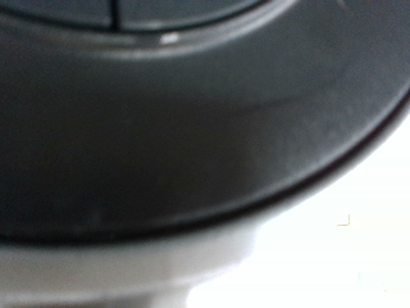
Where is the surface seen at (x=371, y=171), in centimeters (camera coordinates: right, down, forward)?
(16.8, 1.9, 41.7)

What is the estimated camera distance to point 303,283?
37.7 centimetres

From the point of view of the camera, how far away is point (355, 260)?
396 mm

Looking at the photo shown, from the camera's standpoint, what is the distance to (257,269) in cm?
36.5

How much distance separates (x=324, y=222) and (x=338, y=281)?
0.191 feet

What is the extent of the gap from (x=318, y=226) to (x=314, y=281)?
0.172ft

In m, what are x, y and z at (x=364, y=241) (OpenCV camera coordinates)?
(0.156, 0.090, 0.402)

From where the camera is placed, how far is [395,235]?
16.31 inches

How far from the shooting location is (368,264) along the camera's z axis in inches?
15.75

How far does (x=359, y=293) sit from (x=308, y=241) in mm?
75

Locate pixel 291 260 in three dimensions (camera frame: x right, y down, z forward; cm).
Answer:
(7.6, 10.3, 37.6)

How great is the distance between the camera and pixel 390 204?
0.417m

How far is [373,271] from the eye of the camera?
0.401 m

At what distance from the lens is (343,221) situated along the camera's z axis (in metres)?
0.398

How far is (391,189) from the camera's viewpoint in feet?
1.380
